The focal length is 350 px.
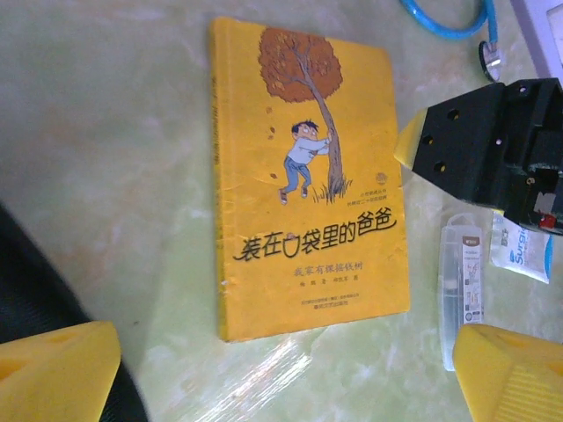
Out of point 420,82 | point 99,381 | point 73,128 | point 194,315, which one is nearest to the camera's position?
point 99,381

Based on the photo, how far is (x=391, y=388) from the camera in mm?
279

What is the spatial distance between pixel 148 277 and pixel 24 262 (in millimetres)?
61

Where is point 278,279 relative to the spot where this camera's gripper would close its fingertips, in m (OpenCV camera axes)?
(-0.003, 0.015, 0.132)

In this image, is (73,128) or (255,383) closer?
(73,128)

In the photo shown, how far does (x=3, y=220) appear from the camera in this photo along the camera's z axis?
6.72 inches

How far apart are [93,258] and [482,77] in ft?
1.335

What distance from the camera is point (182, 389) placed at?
208 mm

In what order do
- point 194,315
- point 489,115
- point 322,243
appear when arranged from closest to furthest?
point 489,115 → point 194,315 → point 322,243

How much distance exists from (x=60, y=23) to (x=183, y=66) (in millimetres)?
70

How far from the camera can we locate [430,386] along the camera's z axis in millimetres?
299

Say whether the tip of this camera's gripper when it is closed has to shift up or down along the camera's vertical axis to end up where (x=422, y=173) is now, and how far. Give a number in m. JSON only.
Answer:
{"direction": "up", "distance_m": 0.050}

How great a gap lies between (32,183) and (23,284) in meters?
0.053

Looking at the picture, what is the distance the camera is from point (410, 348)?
0.958 ft

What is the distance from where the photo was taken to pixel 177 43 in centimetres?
22.4

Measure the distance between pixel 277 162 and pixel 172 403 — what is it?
0.537 ft

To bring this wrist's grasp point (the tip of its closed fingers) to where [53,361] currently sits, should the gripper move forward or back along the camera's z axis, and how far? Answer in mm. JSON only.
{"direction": "back", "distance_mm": 26}

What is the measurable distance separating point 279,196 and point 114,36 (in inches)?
5.52

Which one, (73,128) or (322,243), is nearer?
(73,128)

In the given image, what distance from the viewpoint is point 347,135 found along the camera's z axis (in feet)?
0.860

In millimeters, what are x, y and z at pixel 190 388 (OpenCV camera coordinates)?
(-56, 109, 210)

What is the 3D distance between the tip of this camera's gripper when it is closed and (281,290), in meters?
0.135

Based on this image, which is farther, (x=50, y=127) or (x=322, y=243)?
(x=322, y=243)

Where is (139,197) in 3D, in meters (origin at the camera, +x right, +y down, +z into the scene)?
(-0.085, -0.008, 0.206)

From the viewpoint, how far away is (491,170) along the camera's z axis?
17.0 centimetres

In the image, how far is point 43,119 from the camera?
0.187 meters

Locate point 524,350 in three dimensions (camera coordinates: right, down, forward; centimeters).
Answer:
(5.2, 3.0, 7.3)
